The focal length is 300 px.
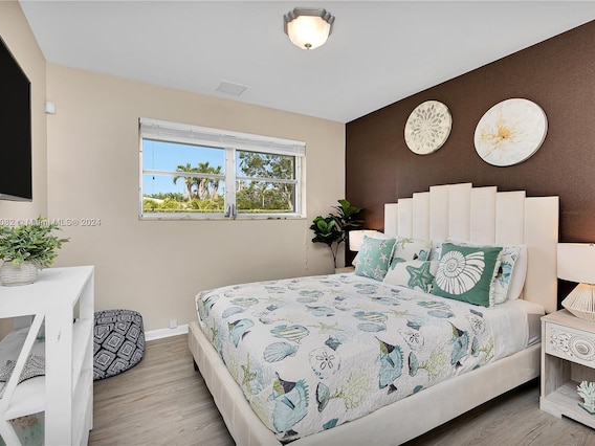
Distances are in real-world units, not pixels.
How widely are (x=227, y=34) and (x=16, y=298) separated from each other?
210cm

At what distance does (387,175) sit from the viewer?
3.77 m

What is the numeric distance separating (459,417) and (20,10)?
383cm

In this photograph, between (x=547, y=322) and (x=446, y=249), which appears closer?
(x=547, y=322)

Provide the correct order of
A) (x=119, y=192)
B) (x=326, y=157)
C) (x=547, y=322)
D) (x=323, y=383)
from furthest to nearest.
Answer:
(x=326, y=157) > (x=119, y=192) > (x=547, y=322) > (x=323, y=383)

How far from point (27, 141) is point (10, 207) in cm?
42

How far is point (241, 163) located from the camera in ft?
12.2

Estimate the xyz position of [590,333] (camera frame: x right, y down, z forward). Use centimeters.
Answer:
(174, 65, 177)

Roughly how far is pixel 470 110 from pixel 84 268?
10.9 feet

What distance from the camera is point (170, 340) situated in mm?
3090

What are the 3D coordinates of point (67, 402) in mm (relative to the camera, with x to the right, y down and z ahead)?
(-786, 615, 1048)

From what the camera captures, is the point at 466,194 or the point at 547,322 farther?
the point at 466,194

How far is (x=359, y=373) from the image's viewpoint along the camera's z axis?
1.39 m

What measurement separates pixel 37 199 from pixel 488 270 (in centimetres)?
348

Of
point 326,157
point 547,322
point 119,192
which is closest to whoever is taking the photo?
point 547,322

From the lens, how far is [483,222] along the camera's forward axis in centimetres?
261

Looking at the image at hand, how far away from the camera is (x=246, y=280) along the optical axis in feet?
12.0

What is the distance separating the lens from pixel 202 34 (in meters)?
2.26

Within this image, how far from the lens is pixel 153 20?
212 cm

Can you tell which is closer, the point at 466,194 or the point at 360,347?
the point at 360,347

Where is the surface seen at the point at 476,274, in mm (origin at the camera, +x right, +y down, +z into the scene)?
(1291, 374, 2167)

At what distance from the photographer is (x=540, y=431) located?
5.73 feet

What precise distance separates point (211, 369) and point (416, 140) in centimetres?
300
